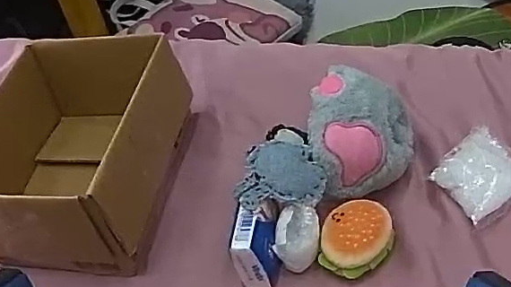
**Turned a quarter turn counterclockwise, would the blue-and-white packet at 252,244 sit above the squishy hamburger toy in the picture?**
No

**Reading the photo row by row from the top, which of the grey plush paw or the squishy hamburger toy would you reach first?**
The grey plush paw

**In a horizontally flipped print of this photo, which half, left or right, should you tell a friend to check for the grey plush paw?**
Left

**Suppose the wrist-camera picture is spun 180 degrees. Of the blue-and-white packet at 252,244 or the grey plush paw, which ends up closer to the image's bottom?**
The grey plush paw

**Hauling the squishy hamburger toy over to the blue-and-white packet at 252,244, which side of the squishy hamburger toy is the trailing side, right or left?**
Right

